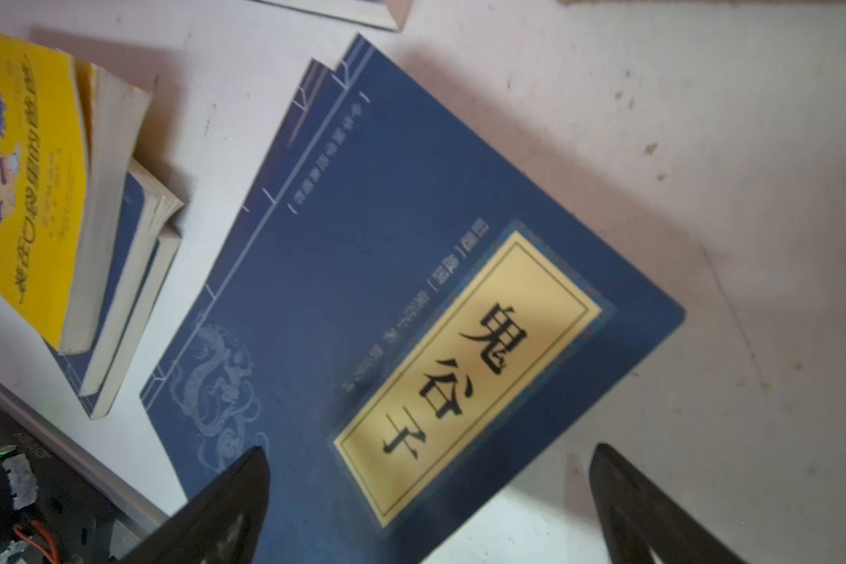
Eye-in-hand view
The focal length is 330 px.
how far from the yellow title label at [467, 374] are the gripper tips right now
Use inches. roughly 1.0 inches
